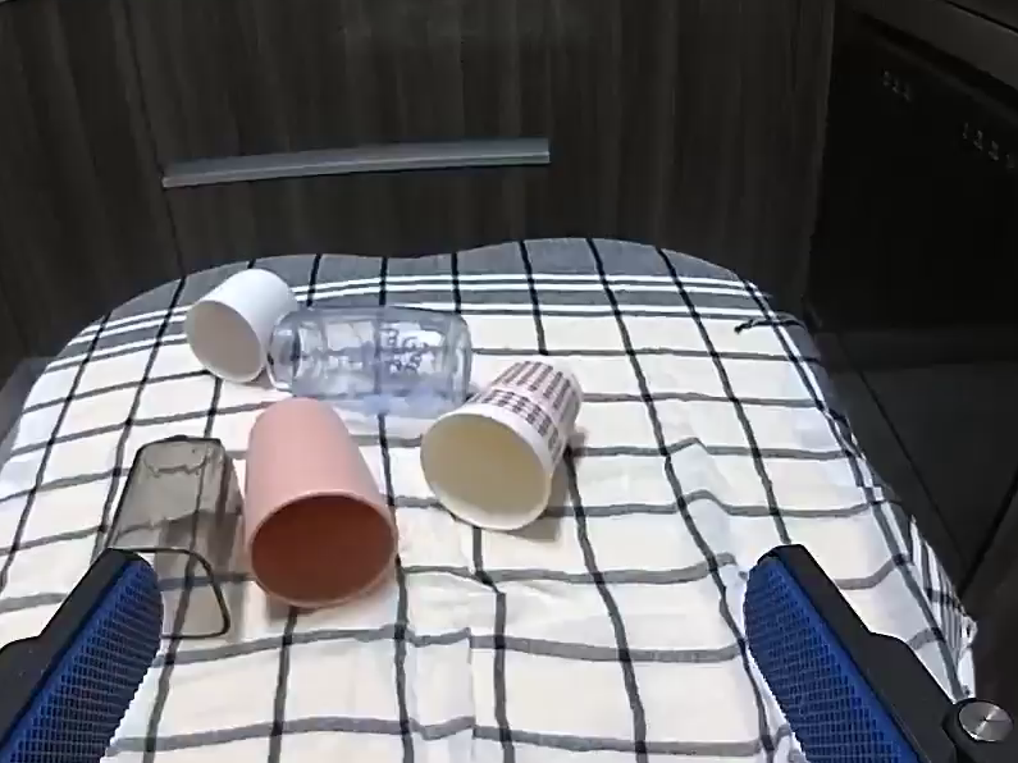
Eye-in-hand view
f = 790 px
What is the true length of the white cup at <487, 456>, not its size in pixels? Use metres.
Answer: 0.098 metres
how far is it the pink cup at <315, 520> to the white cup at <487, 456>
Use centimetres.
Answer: 9.6 centimetres
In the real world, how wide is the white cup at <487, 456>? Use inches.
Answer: 2.6 inches
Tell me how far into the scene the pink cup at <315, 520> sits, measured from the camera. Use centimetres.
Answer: 39.3 centimetres
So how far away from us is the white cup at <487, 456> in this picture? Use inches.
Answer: 16.4 inches
